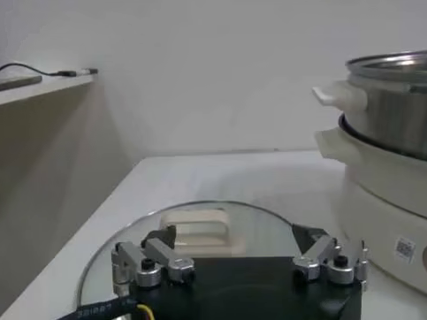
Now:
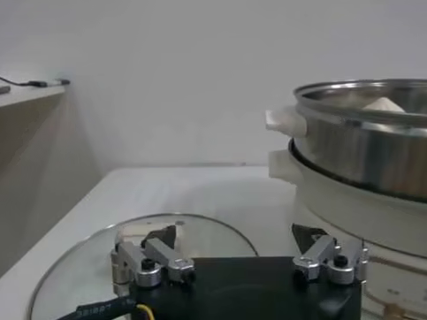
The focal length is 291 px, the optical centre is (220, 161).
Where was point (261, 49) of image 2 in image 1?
[294, 26]
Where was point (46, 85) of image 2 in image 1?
[75, 74]
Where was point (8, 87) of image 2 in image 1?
[39, 77]
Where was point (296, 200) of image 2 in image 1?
[348, 181]
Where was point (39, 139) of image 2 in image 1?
[68, 130]
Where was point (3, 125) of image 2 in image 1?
[34, 117]
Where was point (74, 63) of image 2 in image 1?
[101, 50]
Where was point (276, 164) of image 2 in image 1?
[326, 144]
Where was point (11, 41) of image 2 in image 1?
[39, 32]
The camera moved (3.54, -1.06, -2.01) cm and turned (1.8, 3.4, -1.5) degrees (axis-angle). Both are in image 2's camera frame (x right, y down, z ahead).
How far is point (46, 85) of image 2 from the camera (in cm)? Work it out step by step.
Same point in image 1: (75, 74)
Lens distortion: small
Without the rotation = (75, 74) rotated by (-1.8, -3.4, 1.5) degrees = (57, 77)
Parallax in x = 57 - 46 = 11 px
Pixels from centre = 57 - 220 = -163 px
Depth = (focal length · move right - pixels from centre · move ahead) / parallax = (291 · 3.54 - (-163) · (-2.01)) / 11 = (1030.14 - 327.63) / 11 = 702.51 / 11 = 63.9 cm
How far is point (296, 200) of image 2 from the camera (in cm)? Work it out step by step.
Same point in image 1: (348, 181)
Lens distortion: small
Without the rotation = (348, 181) rotated by (-1.8, -3.4, 1.5) degrees = (328, 193)
Parallax in x = 328 - 296 = 32 px
Pixels from centre = 328 - 220 = 108 px
Depth = (focal length · move right - pixels from centre · move ahead) / parallax = (291 · 3.54 - 108 · (-2.01)) / 32 = (1030.14 - (-217.08)) / 32 = 1247.22 / 32 = 39.0 cm
